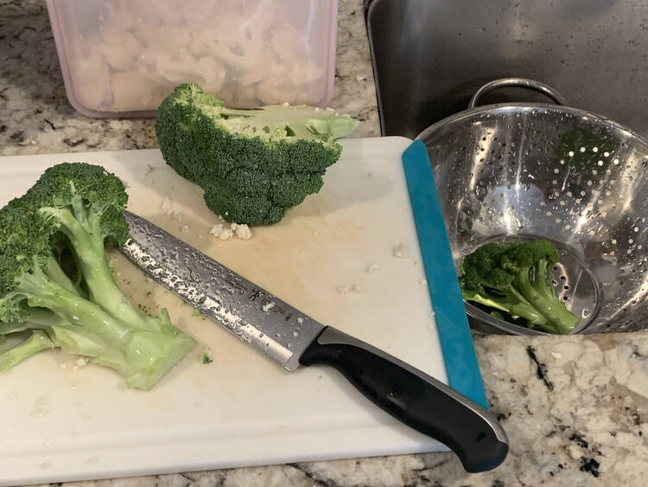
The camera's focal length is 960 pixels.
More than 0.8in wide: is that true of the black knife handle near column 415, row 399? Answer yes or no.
Yes.
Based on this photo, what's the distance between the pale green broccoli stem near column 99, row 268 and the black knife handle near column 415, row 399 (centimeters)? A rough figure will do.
21cm.
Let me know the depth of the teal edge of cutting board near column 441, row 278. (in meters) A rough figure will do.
0.65m.
